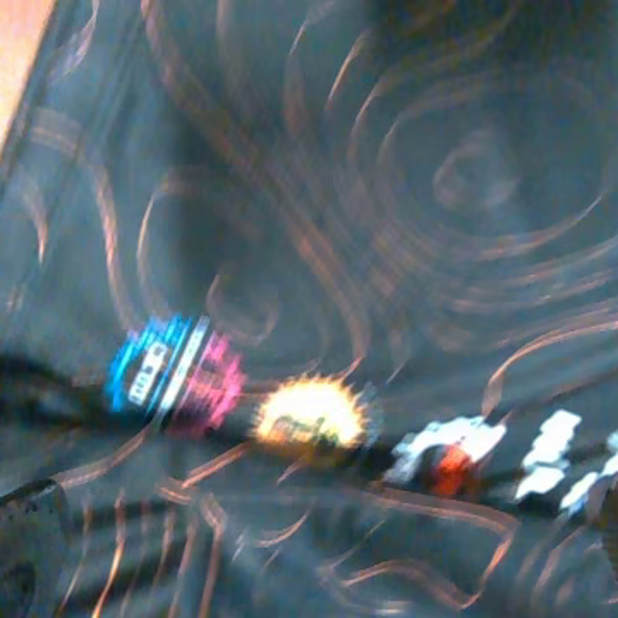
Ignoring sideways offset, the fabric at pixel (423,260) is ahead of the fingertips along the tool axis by 12 cm.
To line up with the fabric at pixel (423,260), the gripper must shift right.
